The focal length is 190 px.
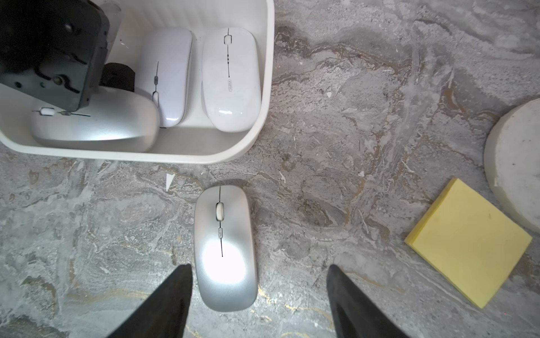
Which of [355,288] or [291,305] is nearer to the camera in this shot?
[355,288]

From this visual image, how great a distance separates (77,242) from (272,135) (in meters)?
0.243

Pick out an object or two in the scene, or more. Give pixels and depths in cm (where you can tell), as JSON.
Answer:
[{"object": "white storage box", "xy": [264, 87], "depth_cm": 14.3}, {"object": "silver mouse", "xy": [96, 125], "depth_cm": 16.6}, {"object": "white disc", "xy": [514, 163]}]

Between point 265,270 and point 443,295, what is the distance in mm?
167

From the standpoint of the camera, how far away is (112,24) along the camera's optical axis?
0.429ft

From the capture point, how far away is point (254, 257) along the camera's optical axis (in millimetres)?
175

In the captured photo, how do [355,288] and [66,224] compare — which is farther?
[66,224]

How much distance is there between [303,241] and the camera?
19.1 centimetres

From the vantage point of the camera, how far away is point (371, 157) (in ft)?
0.642

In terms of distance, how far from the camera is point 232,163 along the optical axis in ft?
0.679

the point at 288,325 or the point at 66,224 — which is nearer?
the point at 288,325

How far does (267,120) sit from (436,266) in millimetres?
204

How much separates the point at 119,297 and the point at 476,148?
0.392m

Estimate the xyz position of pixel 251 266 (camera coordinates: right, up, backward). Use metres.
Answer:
(-0.007, -0.085, -0.172)

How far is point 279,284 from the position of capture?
18.8 centimetres

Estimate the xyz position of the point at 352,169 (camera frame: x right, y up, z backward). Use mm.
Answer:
(97, -3, -196)

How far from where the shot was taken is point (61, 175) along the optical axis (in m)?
0.222

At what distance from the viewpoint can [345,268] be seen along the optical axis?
185 millimetres
